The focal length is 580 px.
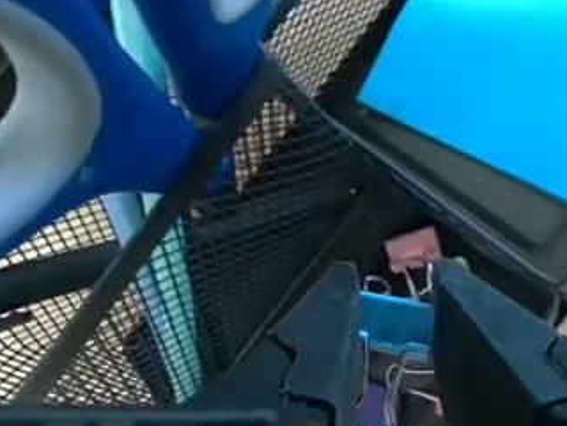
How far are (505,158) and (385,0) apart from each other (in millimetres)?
69

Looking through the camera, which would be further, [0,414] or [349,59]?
[349,59]

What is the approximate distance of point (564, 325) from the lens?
0.149m

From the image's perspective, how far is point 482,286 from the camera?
0.089 metres

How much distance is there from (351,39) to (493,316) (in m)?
0.130

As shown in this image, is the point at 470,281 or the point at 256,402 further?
the point at 470,281

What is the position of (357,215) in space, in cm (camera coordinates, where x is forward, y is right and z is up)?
(17.8, 2.3, -0.1)

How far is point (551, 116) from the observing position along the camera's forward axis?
15.6 centimetres

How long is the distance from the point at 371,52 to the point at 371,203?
5.1 cm

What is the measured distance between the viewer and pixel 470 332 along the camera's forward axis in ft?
0.246

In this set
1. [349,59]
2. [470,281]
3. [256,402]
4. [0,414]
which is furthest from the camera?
[349,59]

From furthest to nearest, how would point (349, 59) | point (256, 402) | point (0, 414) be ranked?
point (349, 59) > point (256, 402) > point (0, 414)

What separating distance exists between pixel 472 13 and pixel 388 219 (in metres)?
0.069

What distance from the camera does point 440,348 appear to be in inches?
3.22

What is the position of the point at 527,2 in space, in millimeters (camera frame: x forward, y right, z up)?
(167, 74, 64)

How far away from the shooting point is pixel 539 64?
6.33 inches

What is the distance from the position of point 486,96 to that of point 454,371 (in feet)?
0.366

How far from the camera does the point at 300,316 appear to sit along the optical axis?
3.16 inches

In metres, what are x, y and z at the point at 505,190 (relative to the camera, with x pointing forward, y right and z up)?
(0.161, 0.064, 0.006)

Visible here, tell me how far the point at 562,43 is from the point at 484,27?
0.076 feet

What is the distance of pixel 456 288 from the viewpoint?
8.9 centimetres

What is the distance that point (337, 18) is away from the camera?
0.591 ft
